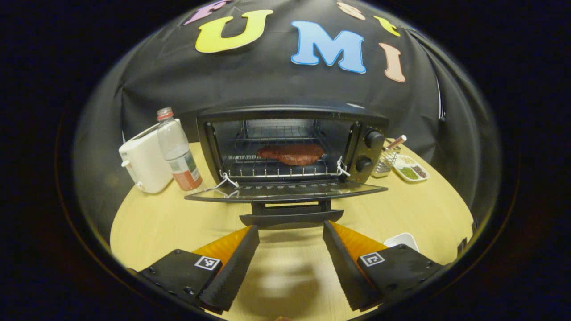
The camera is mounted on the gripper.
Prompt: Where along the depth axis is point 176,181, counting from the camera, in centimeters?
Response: 27.2 centimeters from the camera.

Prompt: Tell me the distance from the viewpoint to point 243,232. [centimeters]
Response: Estimated at 11.7 centimeters.

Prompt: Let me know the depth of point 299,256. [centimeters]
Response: It's roughly 16.6 centimeters from the lens.

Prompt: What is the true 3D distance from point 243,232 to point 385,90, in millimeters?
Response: They're about 834 millimeters apart.

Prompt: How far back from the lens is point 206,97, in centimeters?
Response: Roughly 46.0 centimeters.

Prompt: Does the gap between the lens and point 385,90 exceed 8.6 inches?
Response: yes

